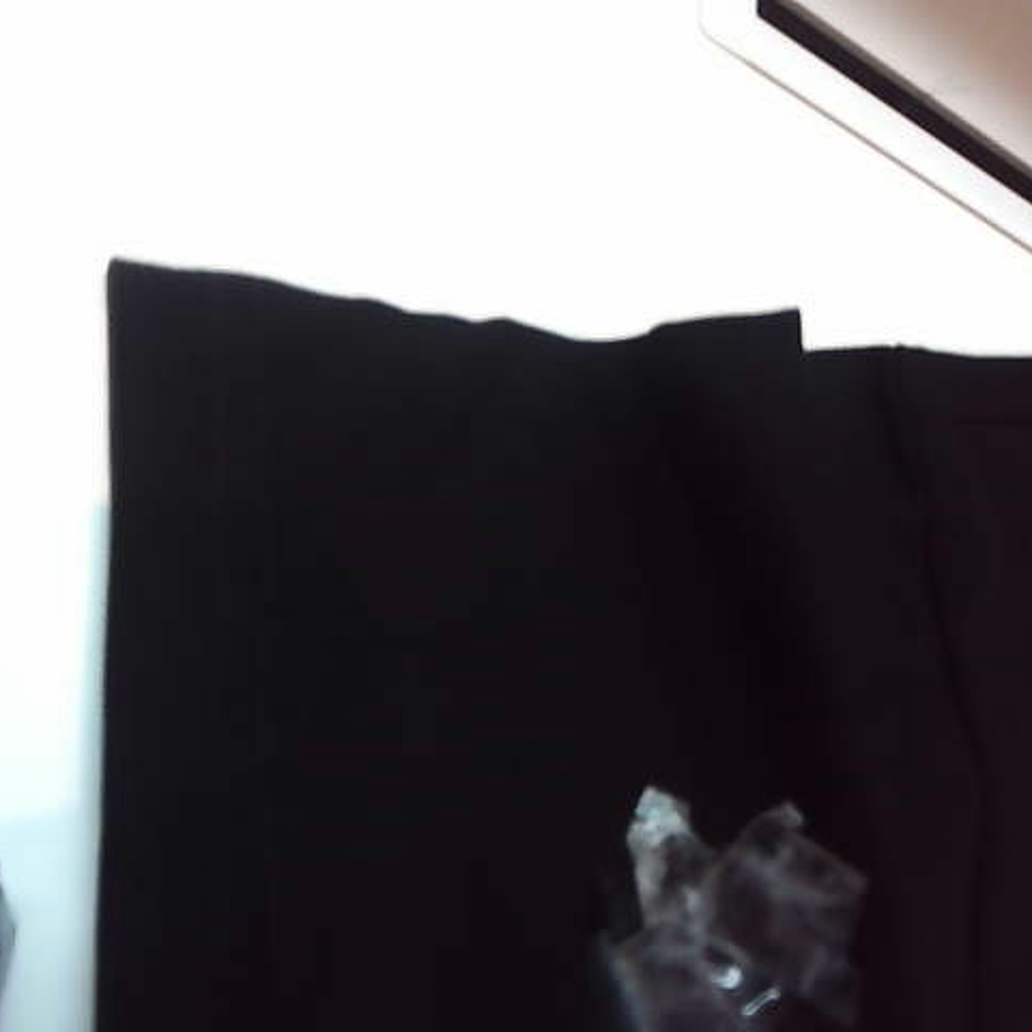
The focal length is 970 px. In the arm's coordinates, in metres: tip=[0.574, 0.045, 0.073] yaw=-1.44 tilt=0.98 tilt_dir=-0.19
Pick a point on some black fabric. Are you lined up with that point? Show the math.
Black fabric: at (461, 581)
Where the gripper would land if it went straight down: (209, 912)
Gap right in the picture ~ 0.033 m
Gap up in the picture ~ 0.047 m
Picture right, in the arm's axes = (cos(yaw), sin(yaw)) = (cos(-1.44), sin(-1.44)) = (0.130, -0.991)
Picture up, in the arm's axes = (-sin(yaw), cos(yaw)) = (0.991, 0.130)
Move = gap right * picture right + gap up * picture up = 0.033 * (0.130, -0.991) + 0.047 * (0.991, 0.130) = (0.051, -0.027) m
New position = tip + move = (0.574, 0.045) + (0.051, -0.027) = (0.625, 0.018) m
Distance to move = sqrt(0.051**2 + (-0.027)**2) = 0.058 m
Lined up (within 0.02 m)? 0.058 >= 0.02, so no
